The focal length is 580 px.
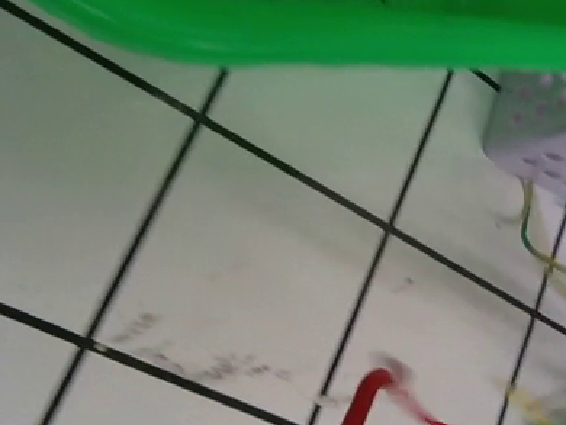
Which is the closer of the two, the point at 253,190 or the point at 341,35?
the point at 341,35

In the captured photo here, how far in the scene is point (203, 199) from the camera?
0.240 metres

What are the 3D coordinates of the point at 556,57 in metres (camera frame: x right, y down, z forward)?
(0.091, -0.052, 0.190)

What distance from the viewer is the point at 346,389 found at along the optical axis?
252 millimetres

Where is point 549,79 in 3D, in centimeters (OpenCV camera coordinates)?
(12.1, -6.0, 25.6)

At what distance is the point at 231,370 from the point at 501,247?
0.507 ft

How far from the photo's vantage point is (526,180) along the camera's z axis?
11.88 inches

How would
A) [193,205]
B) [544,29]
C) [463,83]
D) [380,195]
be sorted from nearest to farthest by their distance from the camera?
[544,29], [193,205], [380,195], [463,83]

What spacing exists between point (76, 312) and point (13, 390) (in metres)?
0.034

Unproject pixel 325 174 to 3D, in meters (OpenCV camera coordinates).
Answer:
(0.020, -0.017, 0.261)

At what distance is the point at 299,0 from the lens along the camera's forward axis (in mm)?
265

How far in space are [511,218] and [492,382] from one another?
86 millimetres

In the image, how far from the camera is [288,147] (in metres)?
0.256

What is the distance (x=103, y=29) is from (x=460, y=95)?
0.204 m

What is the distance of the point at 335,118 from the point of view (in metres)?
0.266

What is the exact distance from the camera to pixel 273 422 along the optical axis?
0.238 meters

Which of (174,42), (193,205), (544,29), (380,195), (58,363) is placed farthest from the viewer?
(380,195)

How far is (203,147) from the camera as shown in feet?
0.796

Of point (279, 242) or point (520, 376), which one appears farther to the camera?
point (520, 376)

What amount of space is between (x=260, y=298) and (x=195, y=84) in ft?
0.305

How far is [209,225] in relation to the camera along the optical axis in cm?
23.9

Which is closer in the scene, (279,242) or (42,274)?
(42,274)

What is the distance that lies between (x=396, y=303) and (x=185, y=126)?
0.124m
